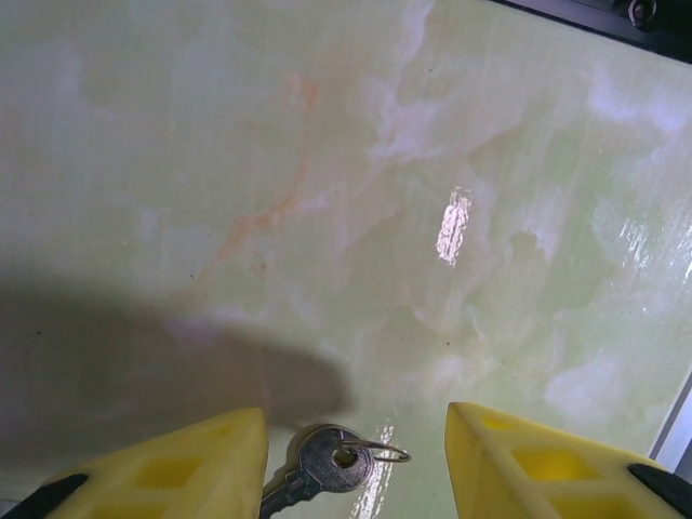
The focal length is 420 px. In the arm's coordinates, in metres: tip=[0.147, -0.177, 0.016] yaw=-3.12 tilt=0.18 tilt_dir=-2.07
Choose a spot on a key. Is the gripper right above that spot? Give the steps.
Key: pixel (323, 465)
Going straight down, the gripper lands at: (353, 402)
Offset right in the picture ≈ -0.008 m
Offset up in the picture ≈ -0.016 m
Picture right, in the arm's axes = (cos(yaw), sin(yaw)) = (cos(-3.12), sin(-3.12)) = (-1.000, -0.022)
Picture up, in the arm's axes = (-sin(yaw), cos(yaw)) = (0.022, -1.000)
Move = offset right * picture right + offset up * picture up = -0.008 * (-1.000, -0.022) + (-0.016) * (0.022, -1.000) = (0.008, 0.016) m
New position = tip + move = (0.147, -0.177) + (0.008, 0.016) = (0.155, -0.161) m
Distance to move = sqrt(0.008^2 + 0.016^2) = 0.018 m
Lined up (within 0.02 m)? 0.018 < 0.02, so yes
